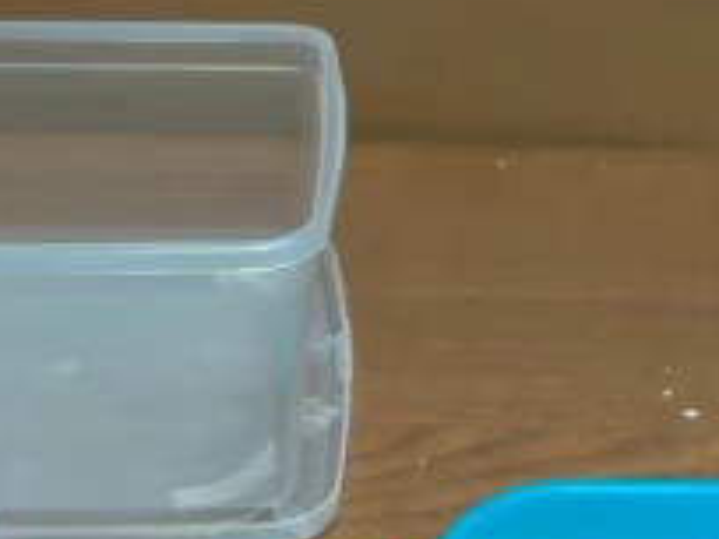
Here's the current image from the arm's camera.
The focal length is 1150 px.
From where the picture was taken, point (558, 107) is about 24 inches away.
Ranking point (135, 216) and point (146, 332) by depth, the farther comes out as point (135, 216).
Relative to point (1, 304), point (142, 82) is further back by 5 inches.
